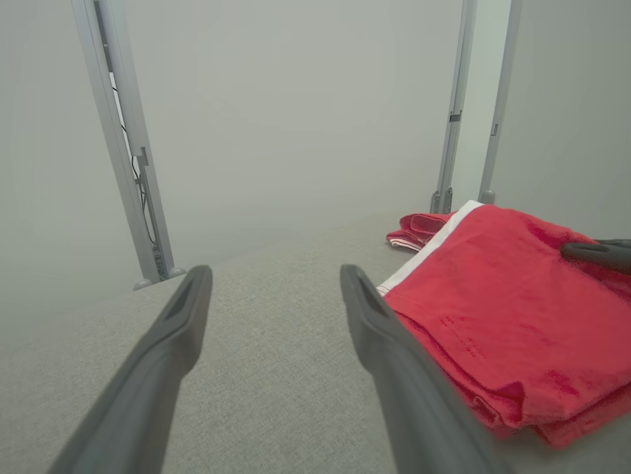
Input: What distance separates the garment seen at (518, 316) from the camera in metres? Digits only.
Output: 0.233
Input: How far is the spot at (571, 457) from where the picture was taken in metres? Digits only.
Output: 0.202
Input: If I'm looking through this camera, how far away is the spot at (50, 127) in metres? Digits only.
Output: 0.449
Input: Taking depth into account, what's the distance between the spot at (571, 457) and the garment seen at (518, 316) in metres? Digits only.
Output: 0.085
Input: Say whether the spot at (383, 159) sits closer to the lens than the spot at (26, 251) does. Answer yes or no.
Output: no
